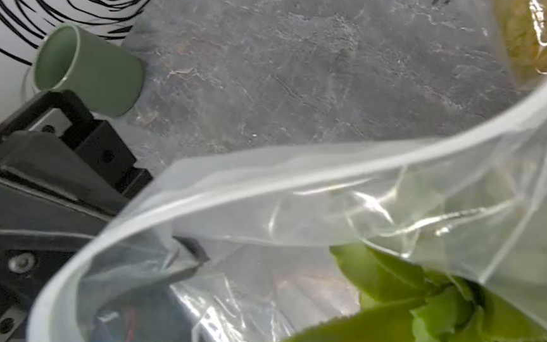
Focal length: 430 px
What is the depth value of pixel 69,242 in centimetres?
16.7 centimetres
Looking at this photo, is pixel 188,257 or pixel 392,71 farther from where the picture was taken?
Pixel 392,71
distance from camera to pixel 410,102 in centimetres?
34.7 centimetres
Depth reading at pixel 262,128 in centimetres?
44.3 centimetres
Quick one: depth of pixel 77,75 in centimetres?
51.6 centimetres
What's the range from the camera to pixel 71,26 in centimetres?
52.8 centimetres
